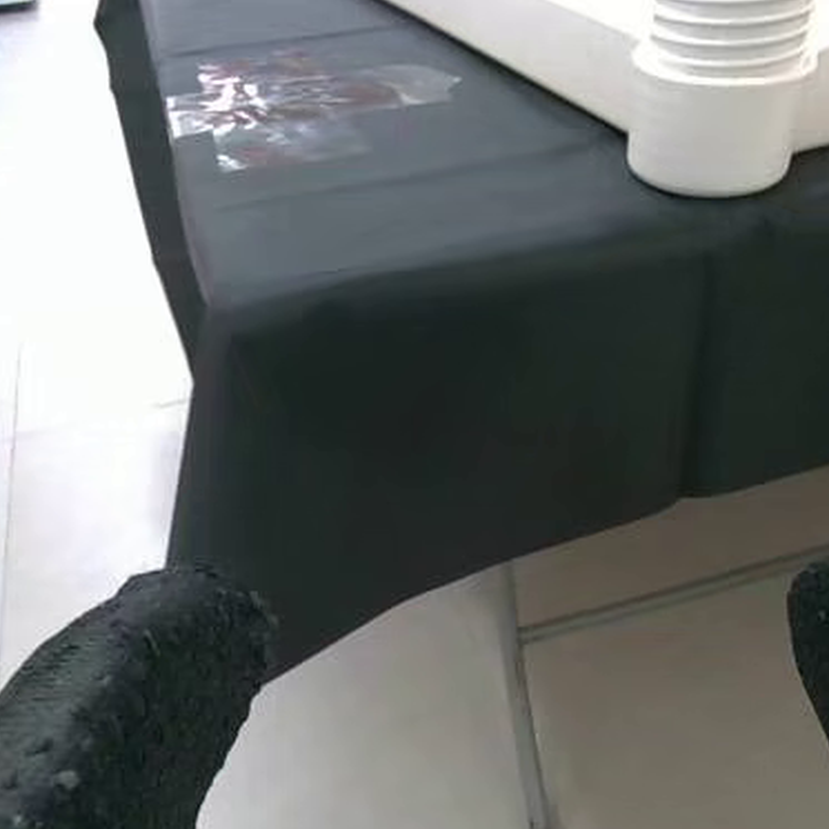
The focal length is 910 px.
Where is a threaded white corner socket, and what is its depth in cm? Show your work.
Location: (721, 87)
Edge pixels: (634, 92), (801, 92)
Span in the image = 801 − 634 = 167 px
Actual span ≈ 5.1 cm
Distance from the camera = focal length × actual span ÷ span in the image = 910 × 5.1 ÷ 167 = 27.8 cm
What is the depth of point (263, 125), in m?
0.360
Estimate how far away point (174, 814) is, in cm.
7.9
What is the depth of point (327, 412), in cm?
27.1
